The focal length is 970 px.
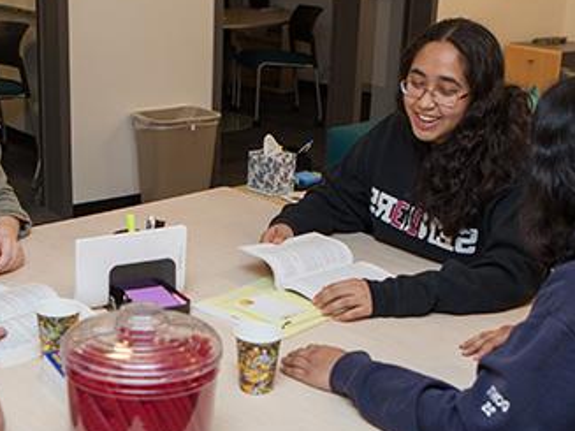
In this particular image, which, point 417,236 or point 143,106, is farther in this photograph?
point 143,106

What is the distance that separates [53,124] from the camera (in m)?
4.22

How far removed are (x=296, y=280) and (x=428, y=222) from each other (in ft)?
1.19

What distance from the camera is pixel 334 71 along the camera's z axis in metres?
5.62

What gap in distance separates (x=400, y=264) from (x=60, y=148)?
2.52 metres

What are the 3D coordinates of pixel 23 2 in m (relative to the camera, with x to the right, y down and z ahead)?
(-1.21, -0.98, 4.36)

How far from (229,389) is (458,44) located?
919mm

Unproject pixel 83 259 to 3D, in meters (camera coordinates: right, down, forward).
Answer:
(-0.36, 0.08, 1.69)

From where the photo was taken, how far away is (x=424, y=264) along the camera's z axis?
209cm

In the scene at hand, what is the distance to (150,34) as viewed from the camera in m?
4.42

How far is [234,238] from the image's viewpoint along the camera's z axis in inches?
86.0

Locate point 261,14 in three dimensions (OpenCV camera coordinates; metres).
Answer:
(-0.18, -1.37, 6.62)

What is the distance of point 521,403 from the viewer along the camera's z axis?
124 centimetres

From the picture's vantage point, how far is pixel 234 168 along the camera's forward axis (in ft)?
17.8

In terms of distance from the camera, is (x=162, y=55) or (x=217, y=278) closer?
(x=217, y=278)

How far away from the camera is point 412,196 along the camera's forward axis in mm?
2144

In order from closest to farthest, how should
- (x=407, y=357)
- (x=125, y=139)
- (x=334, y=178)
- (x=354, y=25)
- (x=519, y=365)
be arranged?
(x=519, y=365), (x=407, y=357), (x=334, y=178), (x=125, y=139), (x=354, y=25)

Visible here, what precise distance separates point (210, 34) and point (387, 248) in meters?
2.71

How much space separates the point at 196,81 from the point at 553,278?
354cm

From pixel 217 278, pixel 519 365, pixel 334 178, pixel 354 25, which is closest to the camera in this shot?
pixel 519 365

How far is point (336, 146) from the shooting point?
3.54 meters

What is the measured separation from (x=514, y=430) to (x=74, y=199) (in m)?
3.36

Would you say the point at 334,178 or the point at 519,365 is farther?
the point at 334,178
